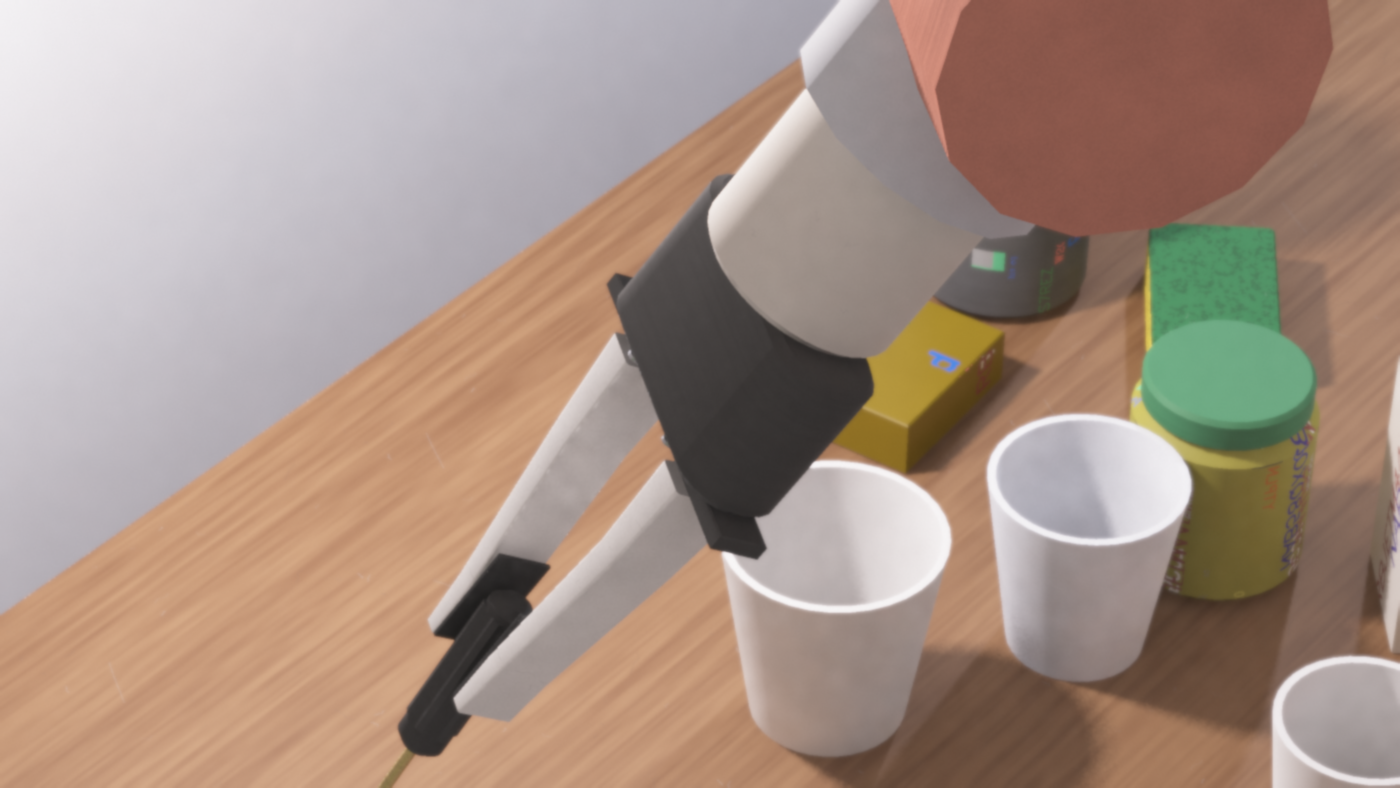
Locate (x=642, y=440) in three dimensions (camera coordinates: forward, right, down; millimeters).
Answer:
(1792, -25, 20)

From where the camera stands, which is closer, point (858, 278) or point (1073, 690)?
point (858, 278)

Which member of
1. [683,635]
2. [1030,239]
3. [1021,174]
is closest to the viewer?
[1021,174]

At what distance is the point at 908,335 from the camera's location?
180.9 centimetres

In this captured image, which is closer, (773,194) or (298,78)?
(773,194)

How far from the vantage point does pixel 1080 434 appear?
168.0 centimetres

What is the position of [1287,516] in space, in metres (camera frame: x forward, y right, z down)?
(1.693, 0.238, 0.050)

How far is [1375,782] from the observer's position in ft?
4.88

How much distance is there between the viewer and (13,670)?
1673 millimetres

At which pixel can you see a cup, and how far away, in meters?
(838, 653), 1.594 meters

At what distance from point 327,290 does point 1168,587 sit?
51.2cm

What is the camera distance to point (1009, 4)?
1.06m

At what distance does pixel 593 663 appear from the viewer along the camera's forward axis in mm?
1682

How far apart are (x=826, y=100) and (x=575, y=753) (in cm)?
56.5

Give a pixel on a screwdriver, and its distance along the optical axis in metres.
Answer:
[437, 695], 1.272 metres

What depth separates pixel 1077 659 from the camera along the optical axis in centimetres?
166.7

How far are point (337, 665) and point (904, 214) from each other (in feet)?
1.97

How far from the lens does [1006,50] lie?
1.06 m

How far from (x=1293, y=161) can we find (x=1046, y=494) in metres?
0.34
